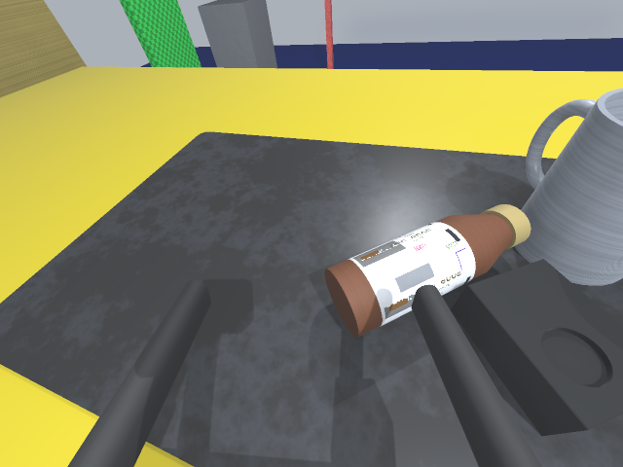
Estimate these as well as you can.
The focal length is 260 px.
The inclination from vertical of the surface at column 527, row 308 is 90°.
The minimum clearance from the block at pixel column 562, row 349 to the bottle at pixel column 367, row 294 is 5 millimeters.
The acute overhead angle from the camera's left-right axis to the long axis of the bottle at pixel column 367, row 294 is 24°.
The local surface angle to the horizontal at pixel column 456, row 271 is 58°.
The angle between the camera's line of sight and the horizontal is 48°.
